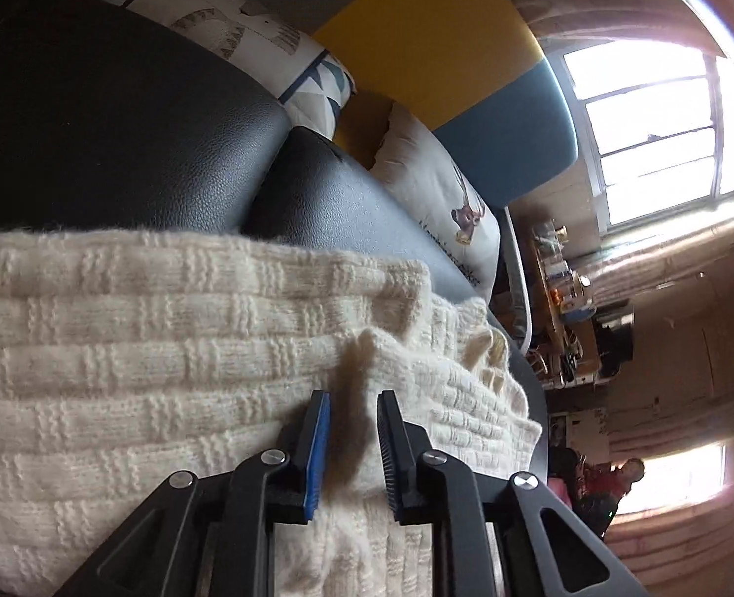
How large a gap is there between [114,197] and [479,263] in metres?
0.75

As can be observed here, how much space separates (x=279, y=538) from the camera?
0.08 meters

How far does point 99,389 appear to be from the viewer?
0.06 metres

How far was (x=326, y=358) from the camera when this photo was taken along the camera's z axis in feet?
0.43

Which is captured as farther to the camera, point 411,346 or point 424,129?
point 424,129

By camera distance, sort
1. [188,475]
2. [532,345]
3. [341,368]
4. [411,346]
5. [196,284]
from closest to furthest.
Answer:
[188,475] → [196,284] → [341,368] → [411,346] → [532,345]

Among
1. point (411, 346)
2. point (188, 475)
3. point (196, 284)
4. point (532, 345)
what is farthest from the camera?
point (532, 345)

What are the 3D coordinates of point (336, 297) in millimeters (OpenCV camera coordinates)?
(-15, -1, 144)

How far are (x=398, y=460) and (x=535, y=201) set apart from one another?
4.558 feet

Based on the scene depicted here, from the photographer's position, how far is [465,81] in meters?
0.55

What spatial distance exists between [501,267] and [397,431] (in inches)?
33.89

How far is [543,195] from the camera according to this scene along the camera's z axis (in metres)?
1.12

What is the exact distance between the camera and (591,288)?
4.155ft

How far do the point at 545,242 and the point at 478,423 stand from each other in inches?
47.39

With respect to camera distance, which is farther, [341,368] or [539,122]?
[539,122]

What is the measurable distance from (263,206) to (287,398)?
106 mm

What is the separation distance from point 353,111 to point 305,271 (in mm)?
639

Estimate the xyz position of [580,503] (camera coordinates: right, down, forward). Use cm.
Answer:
(150.4, 136.6, 132.4)

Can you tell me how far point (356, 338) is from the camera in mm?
145

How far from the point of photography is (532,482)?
0.195ft

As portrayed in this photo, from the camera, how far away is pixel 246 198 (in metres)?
0.15

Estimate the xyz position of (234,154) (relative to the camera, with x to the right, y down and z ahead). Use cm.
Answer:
(-7.4, -8.3, 14.7)
